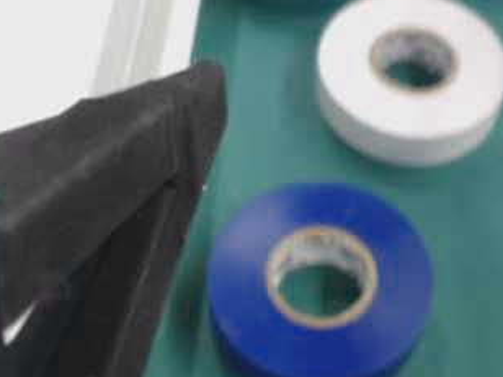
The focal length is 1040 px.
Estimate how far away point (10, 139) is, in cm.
11.9
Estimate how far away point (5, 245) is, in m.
0.092
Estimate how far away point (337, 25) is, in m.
0.419
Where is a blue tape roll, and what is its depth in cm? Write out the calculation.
Position in the image: (353, 350)
Opposite edges: (208, 286), (431, 286)
Span in pixels = 431 - 208 = 223 px
Physical span ~ 7.3 cm
Depth = focal length * physical span / span in pixels = 1040 * 7.3 / 223 = 34.0 cm
